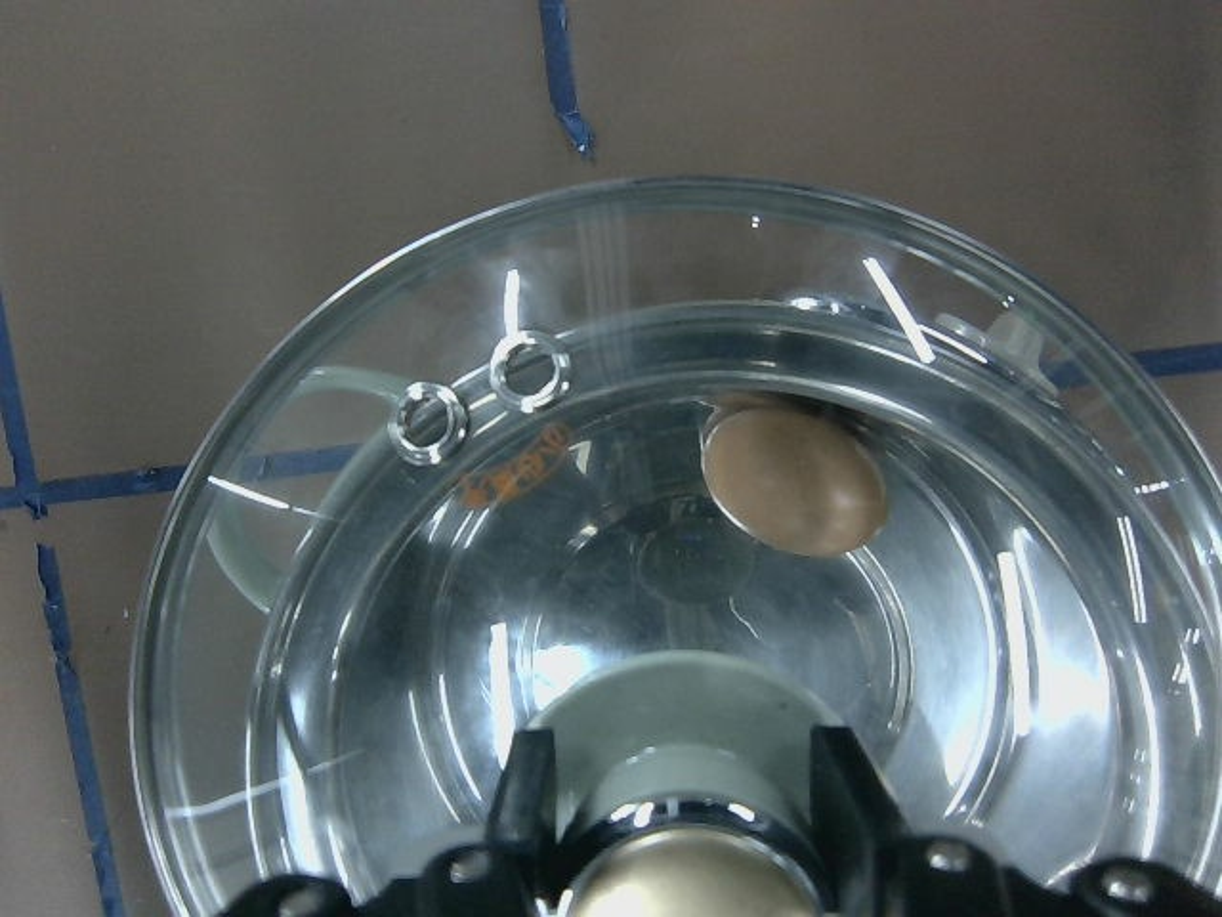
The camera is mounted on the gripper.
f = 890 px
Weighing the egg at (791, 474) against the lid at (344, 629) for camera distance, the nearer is the lid.
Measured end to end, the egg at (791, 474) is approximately 2.3 inches.
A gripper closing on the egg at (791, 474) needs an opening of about 1.6 inches.
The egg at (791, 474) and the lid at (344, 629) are 5.2 inches apart.
